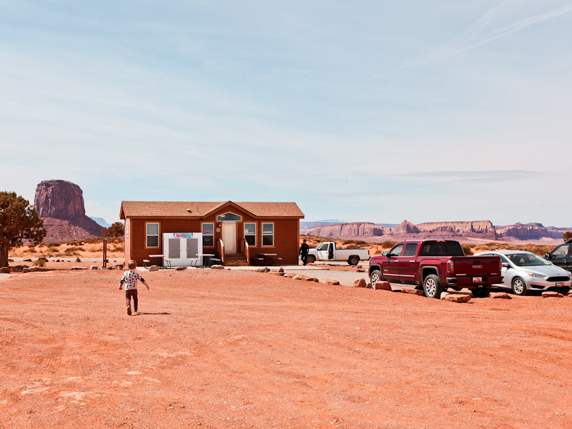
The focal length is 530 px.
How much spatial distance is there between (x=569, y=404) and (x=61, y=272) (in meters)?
23.5

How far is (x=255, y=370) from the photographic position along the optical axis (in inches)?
299

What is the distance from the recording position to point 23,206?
3286 centimetres

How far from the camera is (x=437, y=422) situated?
5.61 meters

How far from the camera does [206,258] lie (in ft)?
104

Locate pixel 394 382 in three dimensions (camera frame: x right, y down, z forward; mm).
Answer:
(1426, 2220, 7008)

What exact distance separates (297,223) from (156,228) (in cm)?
945

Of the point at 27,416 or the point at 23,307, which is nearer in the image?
the point at 27,416

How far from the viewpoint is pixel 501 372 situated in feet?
24.5

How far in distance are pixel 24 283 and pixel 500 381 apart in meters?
18.1

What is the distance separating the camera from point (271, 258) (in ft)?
109

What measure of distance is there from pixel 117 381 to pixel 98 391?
53 cm

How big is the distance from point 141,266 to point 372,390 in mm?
26204

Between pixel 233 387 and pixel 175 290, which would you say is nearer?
pixel 233 387

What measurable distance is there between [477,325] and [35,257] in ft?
157

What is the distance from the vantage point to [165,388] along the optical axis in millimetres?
6645

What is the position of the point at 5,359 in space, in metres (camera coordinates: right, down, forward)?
(-4.36, 2.26, 8.08)

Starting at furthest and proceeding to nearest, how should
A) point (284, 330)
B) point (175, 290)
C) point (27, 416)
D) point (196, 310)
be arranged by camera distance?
point (175, 290) → point (196, 310) → point (284, 330) → point (27, 416)

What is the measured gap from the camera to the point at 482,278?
15.8 m

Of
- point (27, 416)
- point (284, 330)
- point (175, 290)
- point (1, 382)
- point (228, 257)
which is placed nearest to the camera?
point (27, 416)

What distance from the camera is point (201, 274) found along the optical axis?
2411 centimetres

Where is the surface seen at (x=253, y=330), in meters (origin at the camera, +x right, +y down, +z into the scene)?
(-0.64, 2.31, 10.48)

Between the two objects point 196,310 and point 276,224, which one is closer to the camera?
point 196,310
